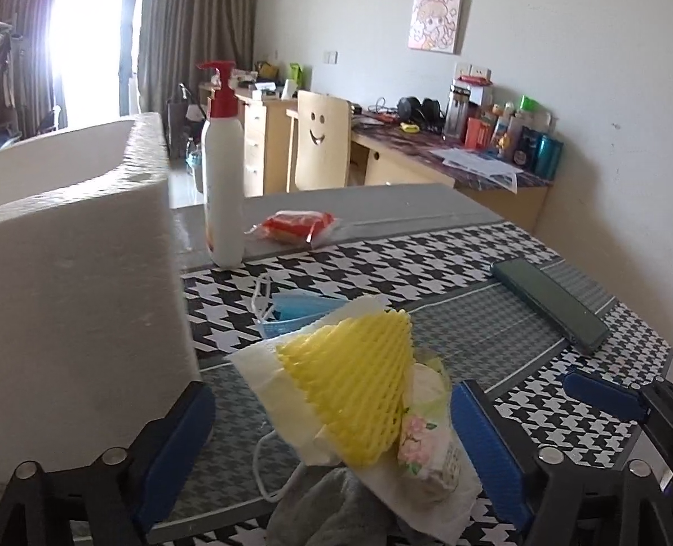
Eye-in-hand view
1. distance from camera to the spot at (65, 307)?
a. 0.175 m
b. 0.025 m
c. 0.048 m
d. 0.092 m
d
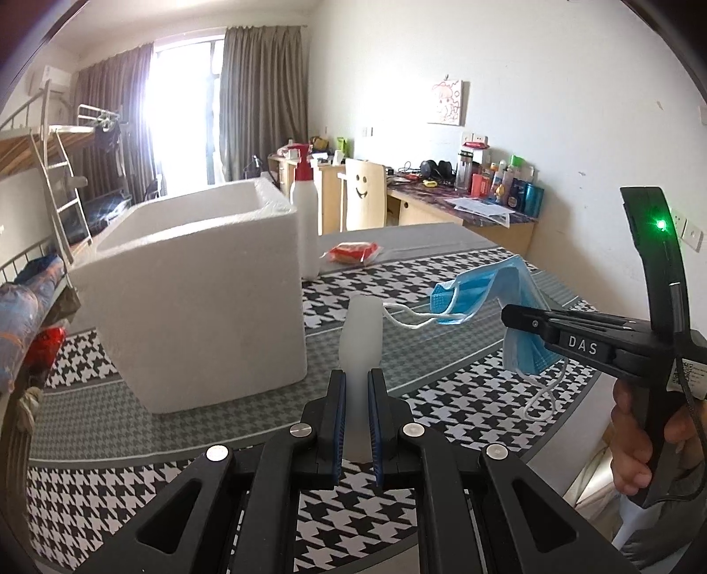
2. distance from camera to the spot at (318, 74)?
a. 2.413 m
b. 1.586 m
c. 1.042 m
a
